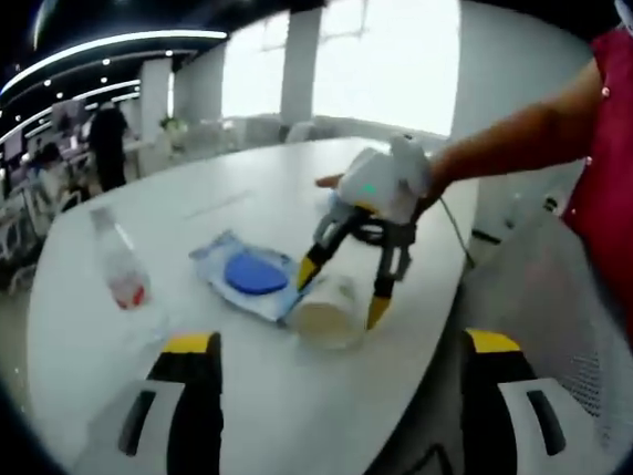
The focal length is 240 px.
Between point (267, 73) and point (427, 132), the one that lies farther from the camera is point (267, 73).
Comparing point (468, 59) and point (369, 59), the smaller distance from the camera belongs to point (468, 59).
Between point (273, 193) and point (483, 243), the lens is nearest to point (273, 193).
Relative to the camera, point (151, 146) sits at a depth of 7 feet.
